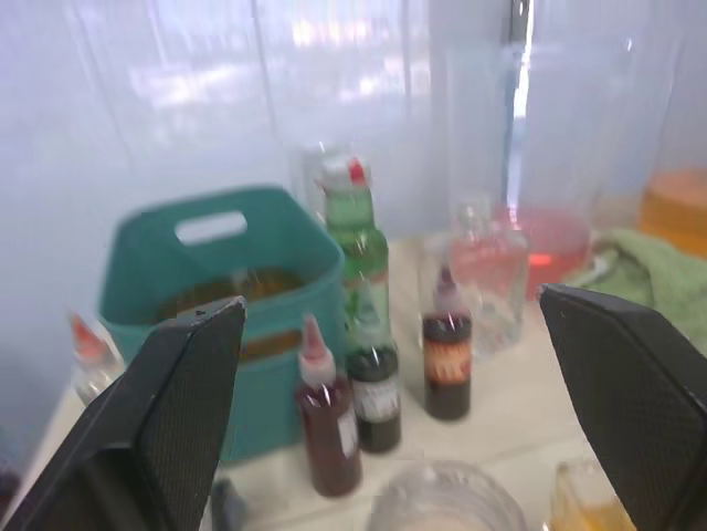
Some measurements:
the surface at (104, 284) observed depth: 32.5 centimetres
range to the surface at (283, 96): 66.5 centimetres
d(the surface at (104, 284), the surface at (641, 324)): 34.6 centimetres
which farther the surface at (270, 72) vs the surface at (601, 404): the surface at (270, 72)
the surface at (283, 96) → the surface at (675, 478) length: 68.7 centimetres
